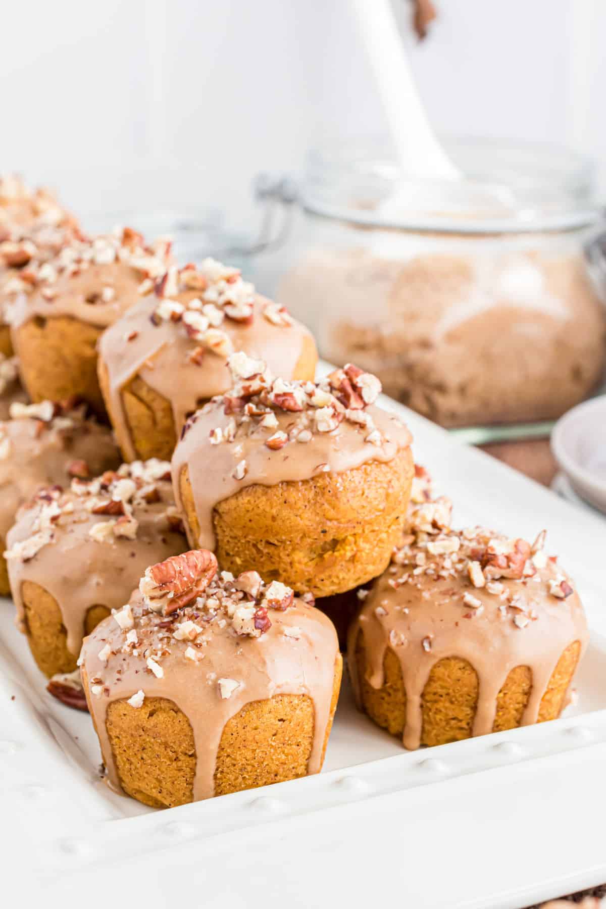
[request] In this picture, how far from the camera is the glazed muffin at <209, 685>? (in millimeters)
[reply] about 351 millimeters
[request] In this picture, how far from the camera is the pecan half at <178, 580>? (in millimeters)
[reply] about 359 millimeters
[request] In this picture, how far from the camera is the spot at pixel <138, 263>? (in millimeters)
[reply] about 450 millimeters
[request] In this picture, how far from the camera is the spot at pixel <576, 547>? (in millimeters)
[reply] about 468 millimeters
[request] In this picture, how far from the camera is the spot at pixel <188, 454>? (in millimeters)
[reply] about 376 millimeters
